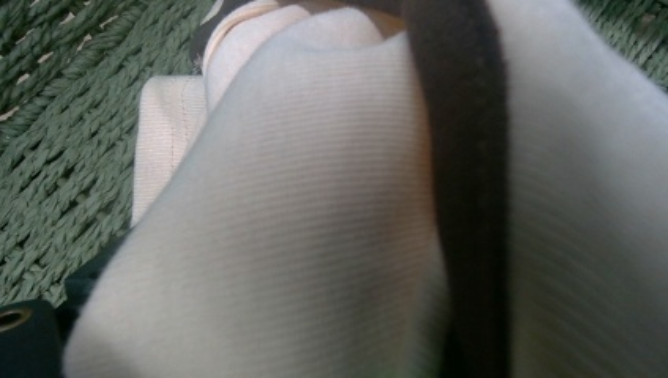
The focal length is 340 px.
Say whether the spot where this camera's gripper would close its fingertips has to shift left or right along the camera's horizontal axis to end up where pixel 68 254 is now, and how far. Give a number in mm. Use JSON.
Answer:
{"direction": "left", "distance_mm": 95}

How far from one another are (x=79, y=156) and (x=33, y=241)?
0.102 ft

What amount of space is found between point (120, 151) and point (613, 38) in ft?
0.601

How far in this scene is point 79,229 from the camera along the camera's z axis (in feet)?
0.364

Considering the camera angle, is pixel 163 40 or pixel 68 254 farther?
pixel 163 40

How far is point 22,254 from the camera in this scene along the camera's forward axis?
0.110 meters

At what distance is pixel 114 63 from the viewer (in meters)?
0.129

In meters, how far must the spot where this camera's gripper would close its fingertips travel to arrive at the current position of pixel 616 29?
0.119

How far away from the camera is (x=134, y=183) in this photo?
10.8cm

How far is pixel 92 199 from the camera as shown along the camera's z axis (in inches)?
4.49

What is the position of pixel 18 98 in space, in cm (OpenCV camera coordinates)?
(-10.9, -3.1, 11.8)

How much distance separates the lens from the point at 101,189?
0.116 meters

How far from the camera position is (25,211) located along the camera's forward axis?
0.114 m

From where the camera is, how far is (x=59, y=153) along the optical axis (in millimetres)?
119

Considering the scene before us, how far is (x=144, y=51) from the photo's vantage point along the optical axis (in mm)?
129

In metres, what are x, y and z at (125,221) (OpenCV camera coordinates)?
(-0.068, 0.011, 0.111)

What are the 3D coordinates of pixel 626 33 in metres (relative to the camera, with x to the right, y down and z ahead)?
(0.109, -0.057, 0.126)

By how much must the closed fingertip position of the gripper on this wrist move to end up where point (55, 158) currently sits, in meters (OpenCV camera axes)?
(-0.106, -0.017, 0.007)

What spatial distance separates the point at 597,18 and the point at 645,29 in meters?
0.017

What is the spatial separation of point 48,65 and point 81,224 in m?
0.058

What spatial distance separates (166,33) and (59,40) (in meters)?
0.035
